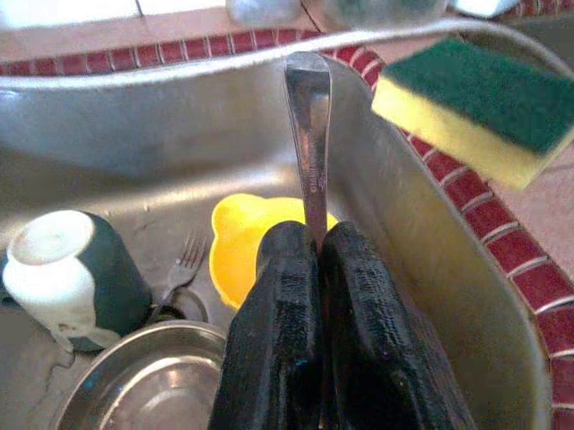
Prompt: From this vantage point, how far off is the sponge at [475, 107]?
a) 5 cm
b) 35 cm
c) 18 cm
d) 10 cm
Response: c) 18 cm

Prompt: What distance is point [53, 164] from the camera at?
a) 32 cm
b) 22 cm
Response: a) 32 cm

Prompt: Say the depth of point [523, 277].
a) 9 cm
b) 16 cm
Response: b) 16 cm

Prompt: Can you tell how far point [500, 262] is from the camera?
a) 2 cm
b) 8 cm
c) 4 cm
d) 16 cm
Response: d) 16 cm

Prompt: Relative to the camera, is point [335, 245] farther off than point [458, 193]?
a) Yes
b) No
Response: b) No

